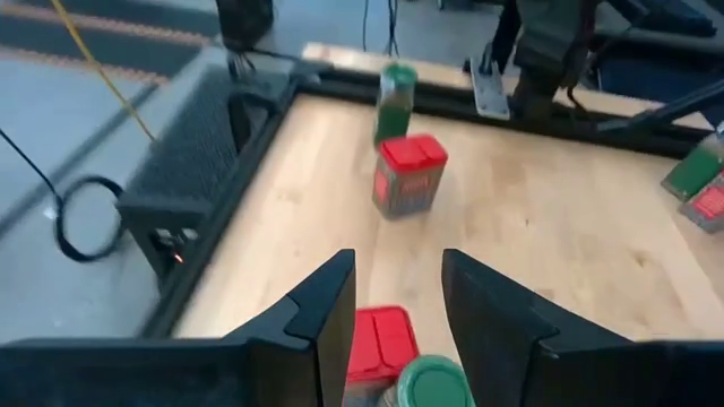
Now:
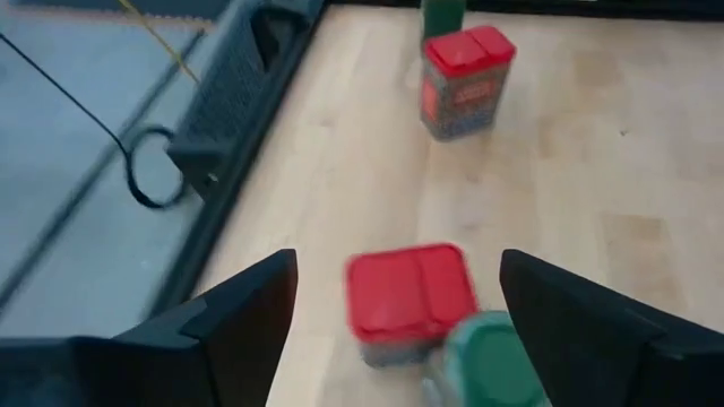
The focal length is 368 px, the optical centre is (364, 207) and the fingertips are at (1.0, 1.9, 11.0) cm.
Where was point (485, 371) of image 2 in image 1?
[427, 399]
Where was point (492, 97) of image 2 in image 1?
[430, 189]
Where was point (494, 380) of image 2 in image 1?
[434, 404]
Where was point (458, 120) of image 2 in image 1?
[403, 205]
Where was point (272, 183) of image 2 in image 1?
[242, 250]
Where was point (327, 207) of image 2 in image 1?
[291, 273]
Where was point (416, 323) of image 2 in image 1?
[373, 368]
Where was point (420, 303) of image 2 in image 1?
[375, 352]
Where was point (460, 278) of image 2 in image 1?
[406, 332]
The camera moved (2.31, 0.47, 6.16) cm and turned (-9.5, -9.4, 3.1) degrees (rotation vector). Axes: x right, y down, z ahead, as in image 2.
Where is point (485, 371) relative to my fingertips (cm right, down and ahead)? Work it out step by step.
Same point in image 1: (427, 399)
Lens distortion: small
Corrected for the turn = (427, 399) rotated by (9.5, 9.4, -3.1) degrees = (494, 328)
Shift in y = 328 − 371 = -43 px
Pixels from centre = 328 − 207 = 121 px
Depth = (focal length × move down − pixels from centre × move ahead) ÷ shift = (368 × 0.47 − 121 × 6.16) ÷ (-43) = (172.96 − 745.36) ÷ (-43) = -572.4 ÷ (-43) = 13.3 cm
Right of the camera = (x − centre x) × depth ÷ focal length = (485 − 364) × 13.3 ÷ 368 = 4.4 cm
Down from the camera = (y − centre y) × depth ÷ focal length = (371 − 207) × 13.3 ÷ 368 = 5.9 cm
From the fingertips = (right, down, depth) − fingertips = (4.4, 5.9, 13.3) − (1.0, 1.9, 11.0) = (3.4, 4.0, 2.3) cm
If I closed now, would that point be between the fingertips? no
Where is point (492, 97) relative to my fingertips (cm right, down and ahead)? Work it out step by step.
Same point in image 1: (430, 189)
Lens distortion: small
Corrected for the turn = (430, 189) rotated by (9.5, 9.4, -3.1) degrees = (494, 119)
Shift in y = 119 − 97 = 22 px
Pixels from centre = 119 − 207 = -88 px
Depth = (focal length × move down − pixels from centre × move ahead) ÷ shift = (368 × 0.47 − (-88) × 6.16) ÷ 22 = (172.96 − (-542.08)) ÷ 22 = 715.04 ÷ 22 = 32.5 cm
Right of the camera = (x − centre x) × depth ÷ focal length = (492 − 364) × 32.5 ÷ 368 = 11.3 cm
Down from the camera = (y − centre y) × depth ÷ focal length = (97 − 207) × 32.5 ÷ 368 = -9.7 cm
From the fingertips = (right, down, depth) − fingertips = (11.3, -9.7, 32.5) − (1.0, 1.9, 11.0) = (10.3, -11.6, 21.5) cm
If I closed now, would that point be between the fingertips? no
